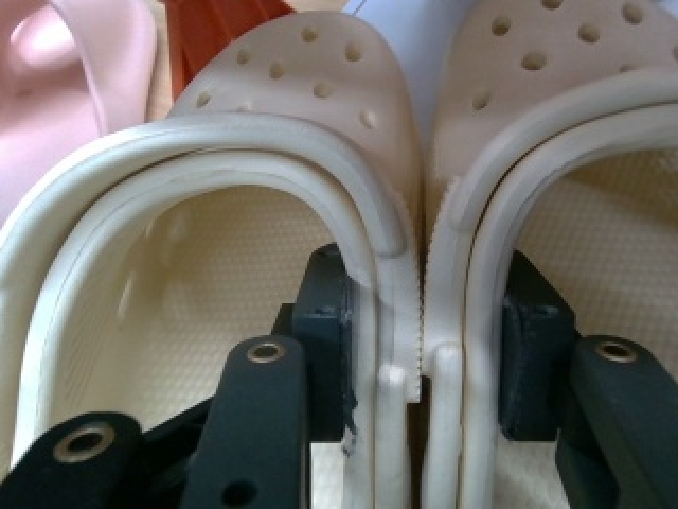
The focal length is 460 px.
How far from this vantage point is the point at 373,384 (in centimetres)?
8.5

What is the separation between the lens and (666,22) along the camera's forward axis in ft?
0.331

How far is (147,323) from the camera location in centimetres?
15.1

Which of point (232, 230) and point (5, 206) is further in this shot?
point (5, 206)

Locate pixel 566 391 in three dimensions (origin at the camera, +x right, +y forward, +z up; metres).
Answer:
(0.037, 0.071, -0.022)

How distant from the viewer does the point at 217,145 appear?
85mm

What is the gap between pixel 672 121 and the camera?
7.1 cm

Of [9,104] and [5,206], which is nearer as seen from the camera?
[5,206]

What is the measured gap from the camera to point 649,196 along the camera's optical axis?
11.7 centimetres

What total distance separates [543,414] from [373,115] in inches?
2.94

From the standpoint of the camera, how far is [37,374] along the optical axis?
0.101 metres

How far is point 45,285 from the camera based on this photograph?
9.9 centimetres

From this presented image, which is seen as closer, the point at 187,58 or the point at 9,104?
the point at 187,58

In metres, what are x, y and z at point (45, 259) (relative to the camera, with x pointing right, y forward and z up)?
(-0.059, 0.097, -0.001)

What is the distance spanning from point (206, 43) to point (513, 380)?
0.184m

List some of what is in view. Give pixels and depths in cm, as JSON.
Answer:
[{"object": "pink slide", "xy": [45, 96], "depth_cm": 30.5}]

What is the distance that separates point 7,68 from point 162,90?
9.4cm
